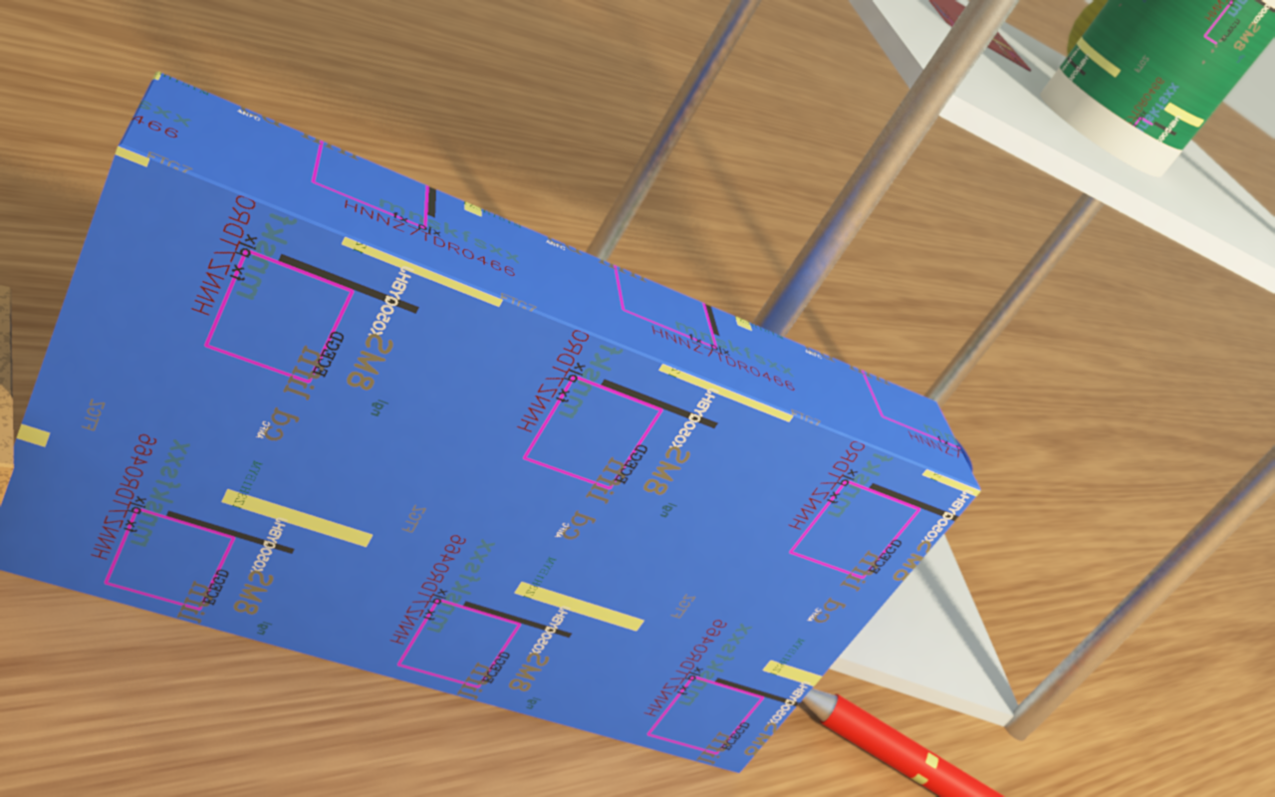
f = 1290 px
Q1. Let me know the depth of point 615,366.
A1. Approximately 44.9 cm.

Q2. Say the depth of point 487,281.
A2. Approximately 43.2 cm.

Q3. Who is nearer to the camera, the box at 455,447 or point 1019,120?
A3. The box at 455,447.

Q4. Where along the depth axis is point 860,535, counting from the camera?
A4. Approximately 50.9 cm.

